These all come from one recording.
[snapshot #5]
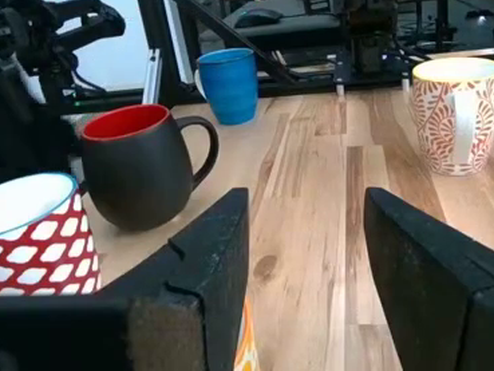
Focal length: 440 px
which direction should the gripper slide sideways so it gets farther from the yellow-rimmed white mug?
Left.

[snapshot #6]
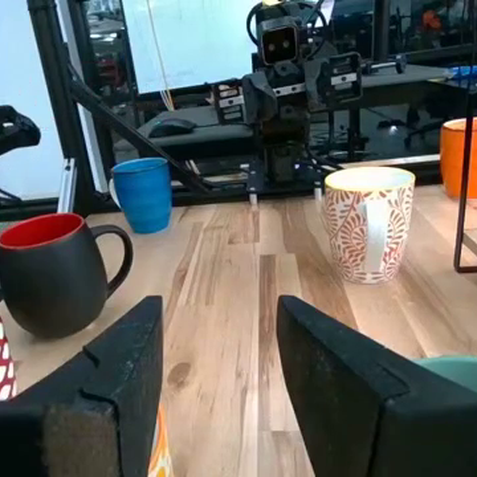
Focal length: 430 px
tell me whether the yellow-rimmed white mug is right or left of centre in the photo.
Right.

